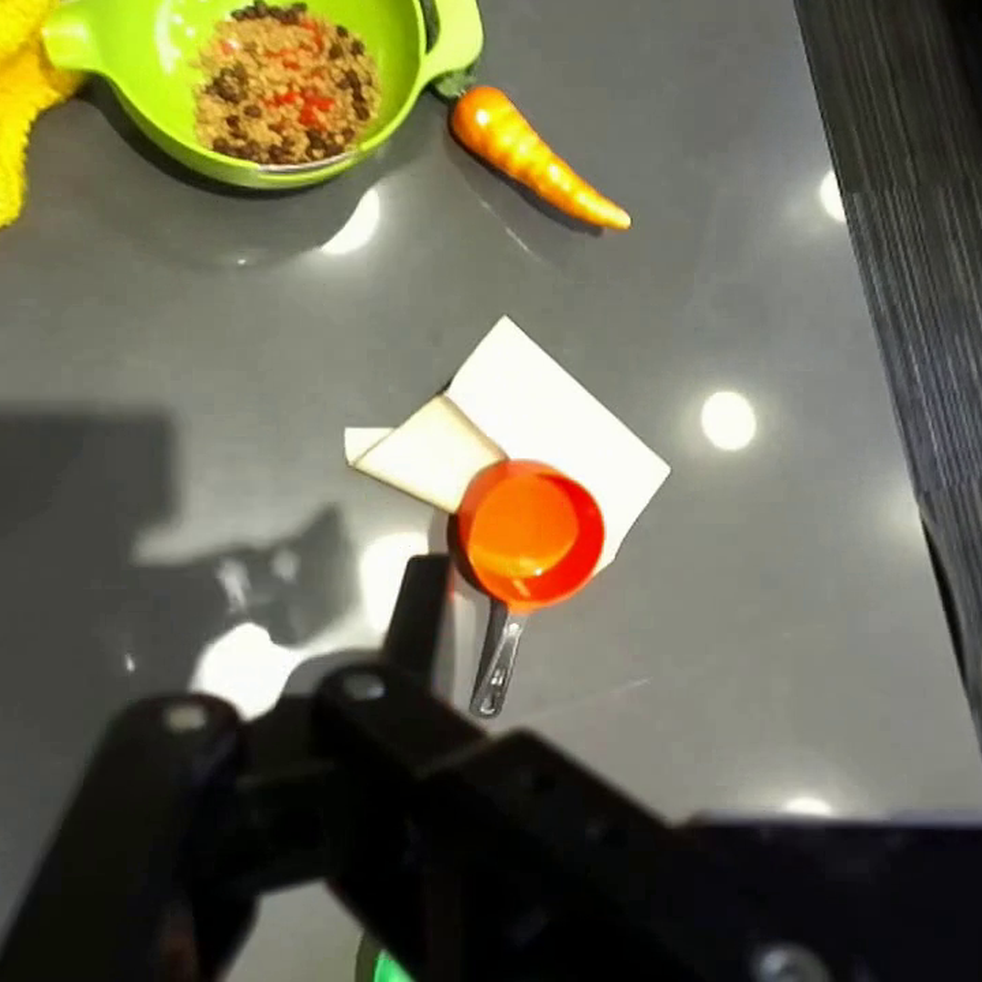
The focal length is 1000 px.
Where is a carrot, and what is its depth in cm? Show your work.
Position in the image: (490, 124)
Edges: (461, 97), (590, 223)
Span in the image = √((590 − 461)² + (223 − 97)²) = 180 px
Actual span ≈ 12.2 cm
Distance = focal length × actual span ÷ span in the image = 1000 × 12.2 ÷ 180 = 67.8 cm
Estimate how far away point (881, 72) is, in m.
2.13
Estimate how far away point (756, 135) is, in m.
0.81
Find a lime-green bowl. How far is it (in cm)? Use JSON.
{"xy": [132, 42], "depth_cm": 60.3}
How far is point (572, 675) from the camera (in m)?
0.69
